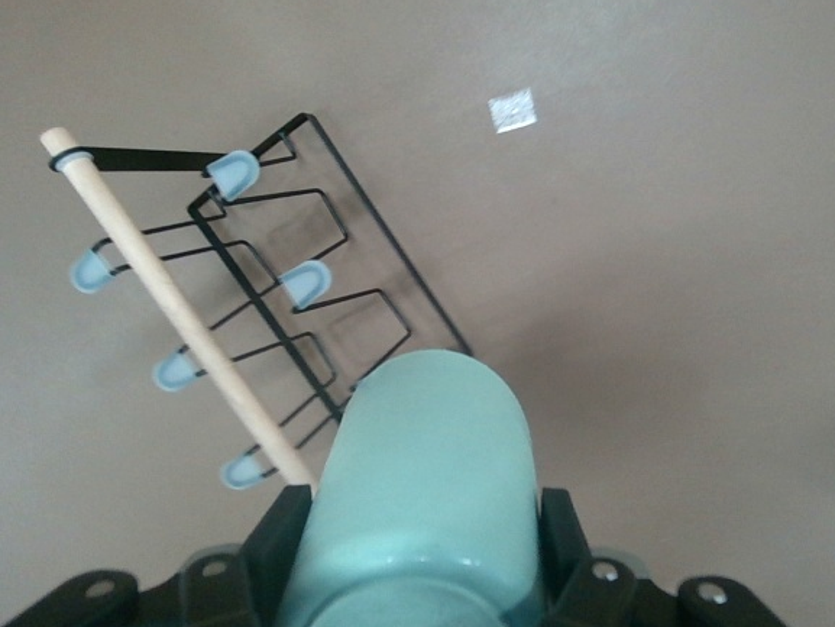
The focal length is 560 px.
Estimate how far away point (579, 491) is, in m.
0.465
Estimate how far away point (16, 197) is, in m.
0.479
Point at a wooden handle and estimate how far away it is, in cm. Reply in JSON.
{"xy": [81, 173], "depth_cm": 26.9}
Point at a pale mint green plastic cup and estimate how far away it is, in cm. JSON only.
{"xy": [420, 561], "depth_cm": 10.7}
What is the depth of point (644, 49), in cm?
37.4
